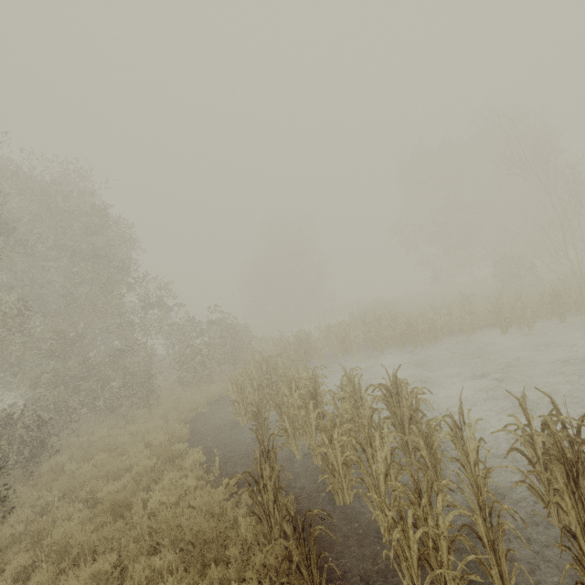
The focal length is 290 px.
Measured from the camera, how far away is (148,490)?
24.2 feet

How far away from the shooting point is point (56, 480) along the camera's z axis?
366 inches

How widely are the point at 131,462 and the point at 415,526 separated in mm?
8802

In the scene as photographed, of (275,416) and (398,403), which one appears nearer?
(398,403)

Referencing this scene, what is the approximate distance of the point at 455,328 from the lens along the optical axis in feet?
51.9

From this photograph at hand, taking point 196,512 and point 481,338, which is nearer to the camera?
point 196,512

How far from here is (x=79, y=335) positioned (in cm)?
1312

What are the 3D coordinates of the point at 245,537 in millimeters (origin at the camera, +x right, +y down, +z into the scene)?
(-699, 3631, 4344)

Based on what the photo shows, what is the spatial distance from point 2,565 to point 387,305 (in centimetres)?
2499

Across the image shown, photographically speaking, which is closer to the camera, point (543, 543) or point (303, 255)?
point (543, 543)

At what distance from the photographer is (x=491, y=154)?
3036 cm

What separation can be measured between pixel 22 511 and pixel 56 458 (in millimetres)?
3316

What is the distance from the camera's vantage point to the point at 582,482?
12.1 feet

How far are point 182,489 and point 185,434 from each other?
12.8 ft

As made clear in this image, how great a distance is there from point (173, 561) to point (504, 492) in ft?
17.9

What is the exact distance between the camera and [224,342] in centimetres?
1947

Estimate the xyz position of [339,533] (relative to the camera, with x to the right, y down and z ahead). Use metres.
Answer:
(0.77, 3.93, 4.78)

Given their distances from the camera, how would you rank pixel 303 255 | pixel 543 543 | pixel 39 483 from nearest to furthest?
pixel 543 543, pixel 39 483, pixel 303 255

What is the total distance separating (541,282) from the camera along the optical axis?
2158 cm

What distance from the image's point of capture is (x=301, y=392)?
7.84 meters

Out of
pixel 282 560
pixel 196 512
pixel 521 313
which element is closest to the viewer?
pixel 282 560

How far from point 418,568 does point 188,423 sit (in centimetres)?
990

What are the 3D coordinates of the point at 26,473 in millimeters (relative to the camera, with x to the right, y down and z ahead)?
(-8640, 5854, 9484)
